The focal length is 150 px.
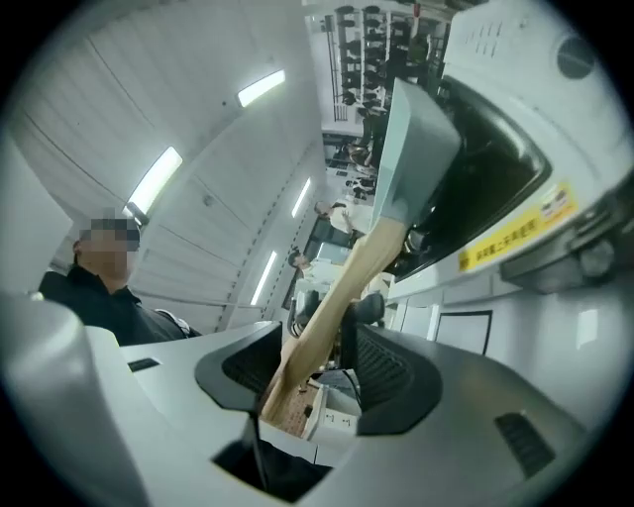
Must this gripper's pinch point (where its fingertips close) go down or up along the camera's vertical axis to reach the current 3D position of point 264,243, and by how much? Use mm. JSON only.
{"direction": "up", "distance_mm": 259}

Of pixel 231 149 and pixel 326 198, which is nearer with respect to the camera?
pixel 231 149

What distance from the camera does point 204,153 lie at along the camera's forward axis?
1.225 meters

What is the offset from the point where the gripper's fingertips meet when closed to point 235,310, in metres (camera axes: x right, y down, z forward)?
(-1.553, 1.033, 2.421)

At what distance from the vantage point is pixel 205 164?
147.0 centimetres

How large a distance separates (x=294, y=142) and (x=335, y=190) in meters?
1.920

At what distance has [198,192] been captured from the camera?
5.016 ft

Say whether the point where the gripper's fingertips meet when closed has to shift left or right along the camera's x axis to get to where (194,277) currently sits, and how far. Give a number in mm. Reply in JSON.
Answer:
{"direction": "left", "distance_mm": 1768}

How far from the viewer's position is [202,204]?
1.638m

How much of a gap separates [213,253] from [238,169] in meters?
1.344

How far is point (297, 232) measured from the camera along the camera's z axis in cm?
468.1

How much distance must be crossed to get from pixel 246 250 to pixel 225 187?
126.2 cm

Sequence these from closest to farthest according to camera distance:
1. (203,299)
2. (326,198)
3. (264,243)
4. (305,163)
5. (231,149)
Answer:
(231,149) < (203,299) < (264,243) < (305,163) < (326,198)

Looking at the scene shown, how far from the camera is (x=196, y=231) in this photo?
5.485 feet

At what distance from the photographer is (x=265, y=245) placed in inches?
124.05

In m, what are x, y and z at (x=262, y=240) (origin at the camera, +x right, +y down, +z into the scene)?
(-1.152, -0.267, 2.979)

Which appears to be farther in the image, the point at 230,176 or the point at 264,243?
the point at 264,243

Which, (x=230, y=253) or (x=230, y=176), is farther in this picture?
(x=230, y=253)

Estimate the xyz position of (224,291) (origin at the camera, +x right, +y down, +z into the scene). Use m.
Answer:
(-1.712, 0.708, 2.448)

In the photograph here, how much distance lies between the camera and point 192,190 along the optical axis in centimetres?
144.1

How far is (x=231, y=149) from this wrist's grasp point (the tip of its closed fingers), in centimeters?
255.2

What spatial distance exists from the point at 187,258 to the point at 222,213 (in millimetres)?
826

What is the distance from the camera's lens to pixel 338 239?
4942 mm

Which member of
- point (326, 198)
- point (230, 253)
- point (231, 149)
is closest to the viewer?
point (231, 149)

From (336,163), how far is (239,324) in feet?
18.881

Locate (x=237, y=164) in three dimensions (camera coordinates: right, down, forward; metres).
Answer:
(-1.228, -1.346, 1.935)

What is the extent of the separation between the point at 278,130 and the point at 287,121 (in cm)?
40.0
